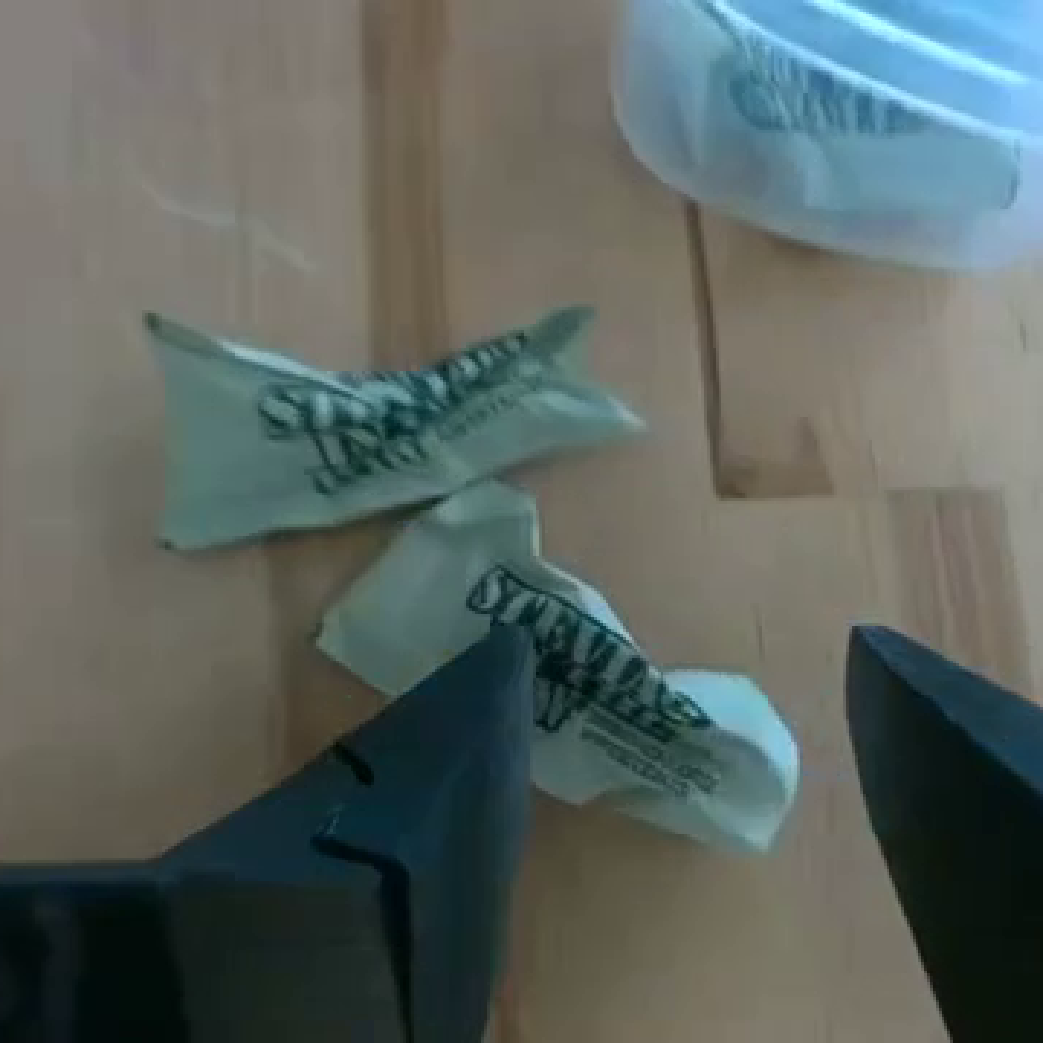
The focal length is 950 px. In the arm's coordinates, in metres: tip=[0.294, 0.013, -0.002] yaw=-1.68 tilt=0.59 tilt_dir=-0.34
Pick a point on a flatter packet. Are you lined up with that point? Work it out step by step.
Flatter packet: at (664, 748)
Going straight down, the gripper lands at: (711, 678)
Gap right in the image: about -0.006 m
Gap up in the image: about -0.008 m
Image right, in the arm's axes = (cos(yaw), sin(yaw)) = (cos(-1.68), sin(-1.68)) = (-0.109, -0.994)
Image up, in the arm's axes = (-sin(yaw), cos(yaw)) = (0.994, -0.109)
Move = gap right * image right + gap up * image up = -0.006 * (-0.109, -0.994) + (-0.008) * (0.994, -0.109) = (-0.007, 0.007) m
Target = tip + move = (0.294, 0.013) + (-0.007, 0.007) = (0.287, 0.020) m
Distance to move = sqrt((-0.007)^2 + 0.007^2) = 0.010 m
Lined up (within 0.02 m)? 0.010 < 0.02, so yes
